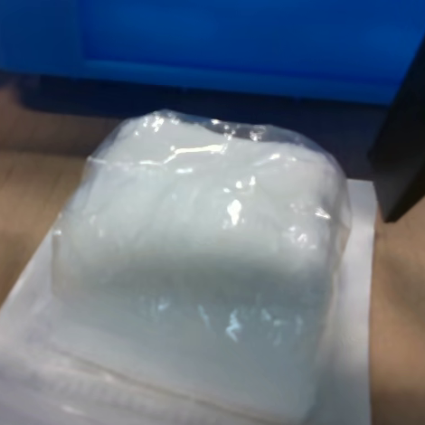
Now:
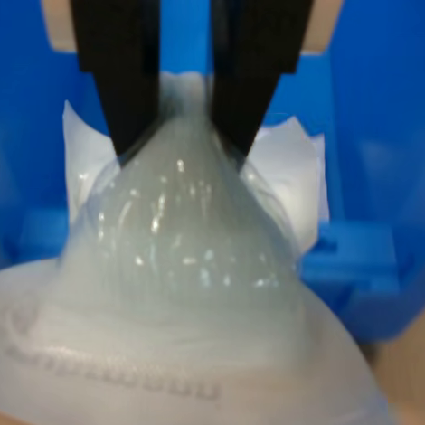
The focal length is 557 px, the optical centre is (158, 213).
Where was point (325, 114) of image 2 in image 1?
out of view
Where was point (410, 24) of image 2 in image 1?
out of view
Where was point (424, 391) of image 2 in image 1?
out of view
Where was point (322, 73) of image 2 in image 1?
out of view
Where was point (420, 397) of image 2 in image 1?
out of view
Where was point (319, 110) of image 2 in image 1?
out of view
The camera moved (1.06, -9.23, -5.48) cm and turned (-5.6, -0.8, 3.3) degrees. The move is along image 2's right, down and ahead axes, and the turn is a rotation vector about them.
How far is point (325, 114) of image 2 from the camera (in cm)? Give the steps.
In image 1: out of view, so can't triangulate
Depth ~ 27.7 cm
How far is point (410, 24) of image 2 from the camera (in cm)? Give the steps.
In image 1: out of view, so can't triangulate
Depth ~ 18.5 cm
